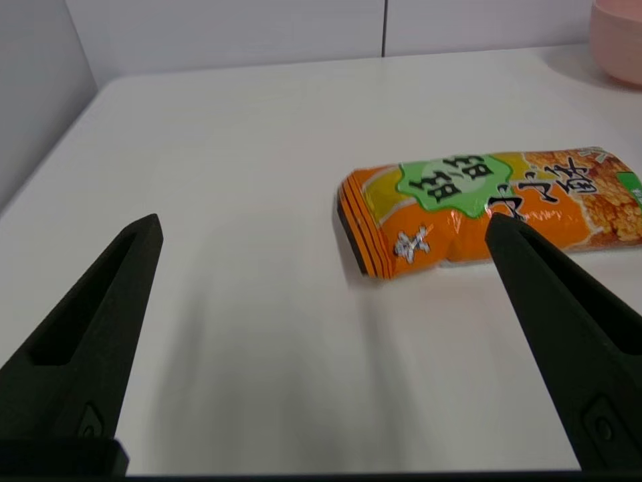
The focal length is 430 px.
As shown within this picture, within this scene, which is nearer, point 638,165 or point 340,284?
point 340,284

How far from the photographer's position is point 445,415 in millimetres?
214

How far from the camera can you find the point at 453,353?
0.791 ft

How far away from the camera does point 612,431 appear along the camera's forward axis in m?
0.077

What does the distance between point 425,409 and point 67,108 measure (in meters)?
0.518

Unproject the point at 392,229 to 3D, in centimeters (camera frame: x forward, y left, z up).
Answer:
(26.9, -4.3, 0.7)

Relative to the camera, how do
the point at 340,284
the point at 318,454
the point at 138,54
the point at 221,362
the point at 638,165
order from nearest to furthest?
the point at 318,454 < the point at 221,362 < the point at 340,284 < the point at 638,165 < the point at 138,54

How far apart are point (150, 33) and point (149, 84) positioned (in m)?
0.065

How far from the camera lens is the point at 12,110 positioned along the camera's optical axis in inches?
15.69

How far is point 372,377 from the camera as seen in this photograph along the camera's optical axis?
23.1 centimetres

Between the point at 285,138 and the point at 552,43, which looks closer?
the point at 285,138

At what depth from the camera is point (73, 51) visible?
0.530 metres

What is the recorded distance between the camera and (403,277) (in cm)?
28.6

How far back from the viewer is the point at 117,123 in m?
0.482

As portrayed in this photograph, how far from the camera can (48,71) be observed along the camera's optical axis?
18.47 inches

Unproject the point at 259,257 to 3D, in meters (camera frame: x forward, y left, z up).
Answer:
(0.305, 0.044, -0.012)

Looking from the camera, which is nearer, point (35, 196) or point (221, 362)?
point (221, 362)

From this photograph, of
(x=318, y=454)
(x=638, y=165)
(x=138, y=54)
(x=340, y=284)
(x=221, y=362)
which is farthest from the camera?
(x=138, y=54)

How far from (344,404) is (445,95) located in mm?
389

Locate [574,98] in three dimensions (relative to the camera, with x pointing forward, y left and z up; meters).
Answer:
(0.474, -0.270, 0.152)

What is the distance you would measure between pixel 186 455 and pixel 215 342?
2.58 inches

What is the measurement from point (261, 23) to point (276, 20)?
0.021 m

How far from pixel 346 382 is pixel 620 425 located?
6.52 inches
